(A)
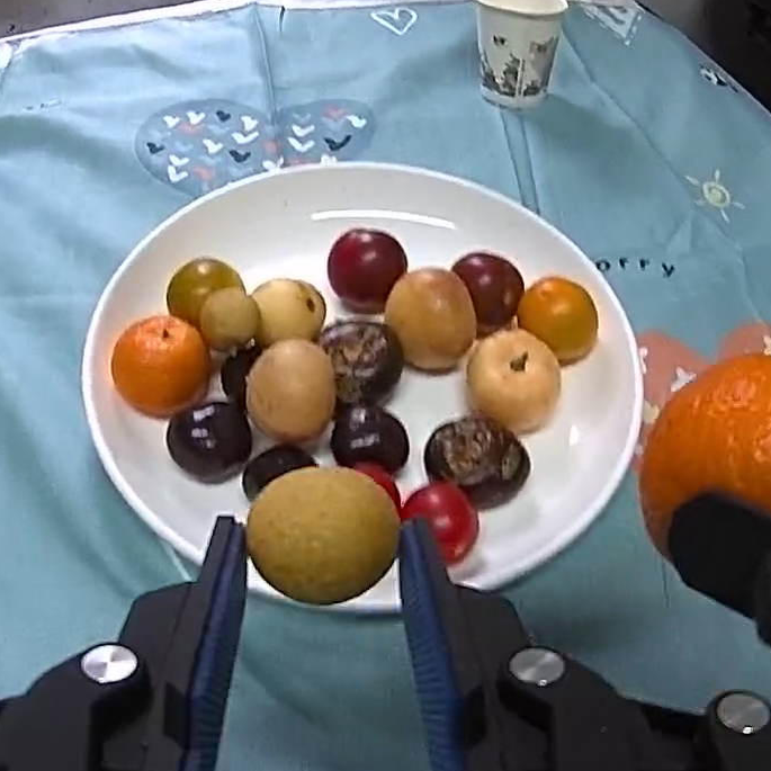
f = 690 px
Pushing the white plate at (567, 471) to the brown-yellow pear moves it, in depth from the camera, closer
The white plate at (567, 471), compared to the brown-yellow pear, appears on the right side in the image.
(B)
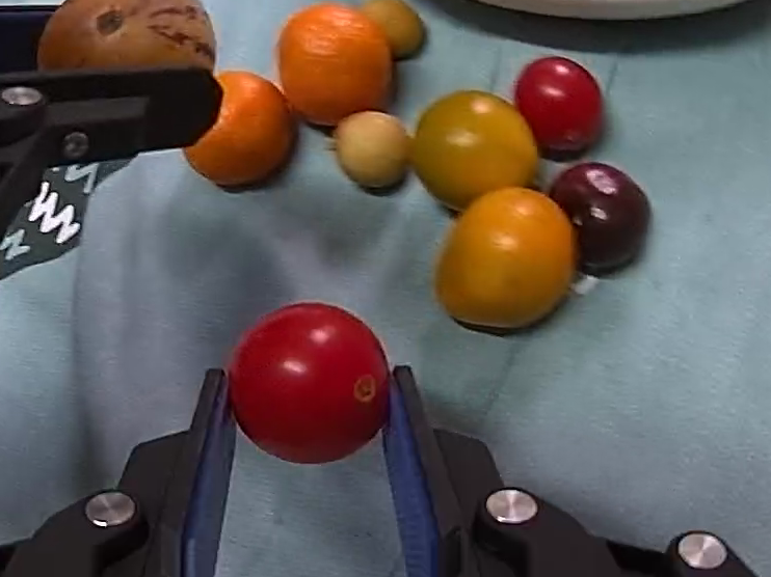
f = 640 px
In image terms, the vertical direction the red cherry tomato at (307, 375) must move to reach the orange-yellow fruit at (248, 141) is up.
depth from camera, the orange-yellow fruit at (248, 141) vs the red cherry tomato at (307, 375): farther
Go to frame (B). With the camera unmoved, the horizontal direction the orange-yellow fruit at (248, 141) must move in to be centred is right.
